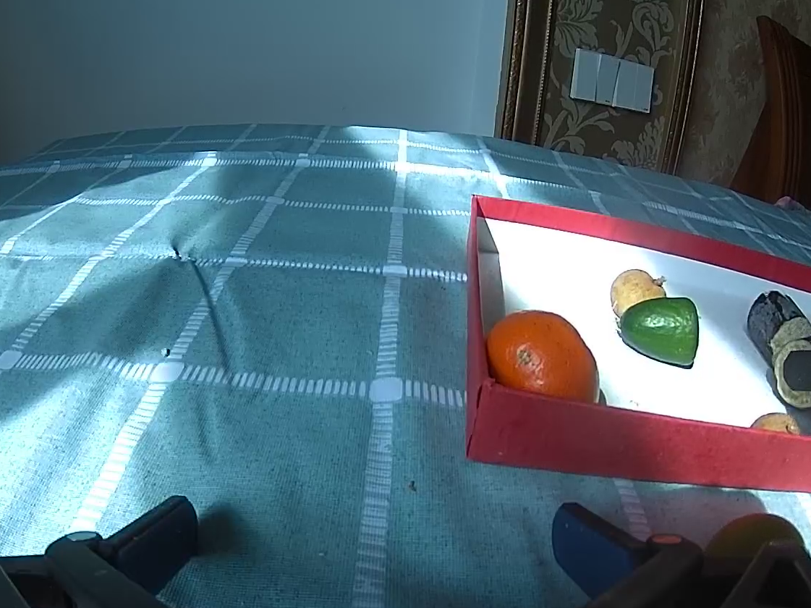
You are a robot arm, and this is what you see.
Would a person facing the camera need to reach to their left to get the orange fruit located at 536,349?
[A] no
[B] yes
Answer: B
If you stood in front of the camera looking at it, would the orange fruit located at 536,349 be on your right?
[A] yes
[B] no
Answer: B
